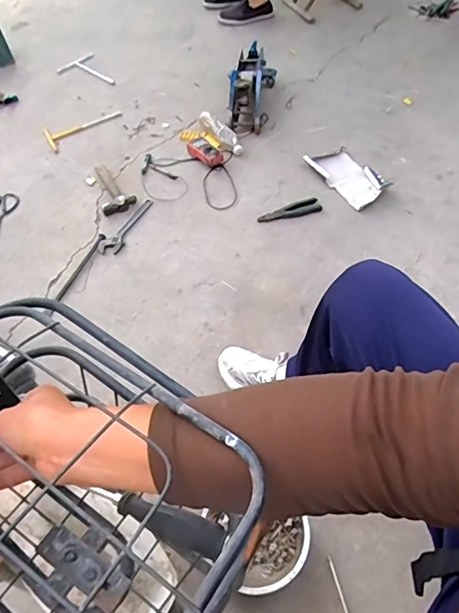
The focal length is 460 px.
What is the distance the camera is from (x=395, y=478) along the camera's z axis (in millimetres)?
256

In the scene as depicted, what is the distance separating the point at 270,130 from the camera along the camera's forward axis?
1482mm

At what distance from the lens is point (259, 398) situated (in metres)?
0.30

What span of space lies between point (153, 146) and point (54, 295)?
1.992 feet

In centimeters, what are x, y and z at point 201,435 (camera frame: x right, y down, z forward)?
(-1.8, 8.6, 30.6)

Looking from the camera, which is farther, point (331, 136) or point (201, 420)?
point (331, 136)

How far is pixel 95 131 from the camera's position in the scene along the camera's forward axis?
5.077 feet

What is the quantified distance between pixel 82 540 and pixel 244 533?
24.4cm

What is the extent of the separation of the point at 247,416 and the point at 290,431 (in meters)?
0.03

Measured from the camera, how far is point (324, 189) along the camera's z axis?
132.2cm

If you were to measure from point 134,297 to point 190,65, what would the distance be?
98.8 cm

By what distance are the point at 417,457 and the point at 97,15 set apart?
2232 millimetres

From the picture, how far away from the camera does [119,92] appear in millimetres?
1635

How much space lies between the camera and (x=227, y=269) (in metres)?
1.20

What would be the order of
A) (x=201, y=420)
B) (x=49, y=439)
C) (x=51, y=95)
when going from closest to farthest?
1. (x=201, y=420)
2. (x=49, y=439)
3. (x=51, y=95)

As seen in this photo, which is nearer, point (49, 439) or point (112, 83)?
point (49, 439)

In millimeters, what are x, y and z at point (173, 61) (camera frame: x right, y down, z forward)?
(-204, -900, 1697)

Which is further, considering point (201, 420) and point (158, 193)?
point (158, 193)

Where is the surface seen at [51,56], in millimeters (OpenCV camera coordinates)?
(-696, -972, 1800)

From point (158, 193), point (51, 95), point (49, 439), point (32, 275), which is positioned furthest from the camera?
point (51, 95)

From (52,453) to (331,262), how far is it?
3.152 feet

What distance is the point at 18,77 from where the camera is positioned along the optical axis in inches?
68.59

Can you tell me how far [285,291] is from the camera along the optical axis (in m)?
1.16
